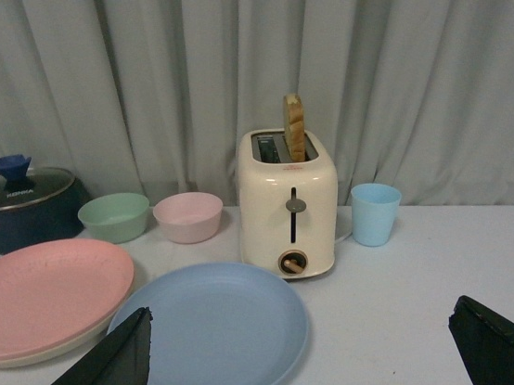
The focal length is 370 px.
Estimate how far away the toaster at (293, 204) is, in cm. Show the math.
Real size ≈ 12.4 cm
Opposite edges: (239, 204), (336, 204)
Size in pixels = 336 − 239 = 97 px
Depth = focal length × real size / size in pixels = 370 × 12.4 / 97 = 47.3 cm
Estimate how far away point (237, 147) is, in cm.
63.6
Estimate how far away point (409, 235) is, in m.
0.623
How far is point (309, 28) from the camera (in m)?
0.529
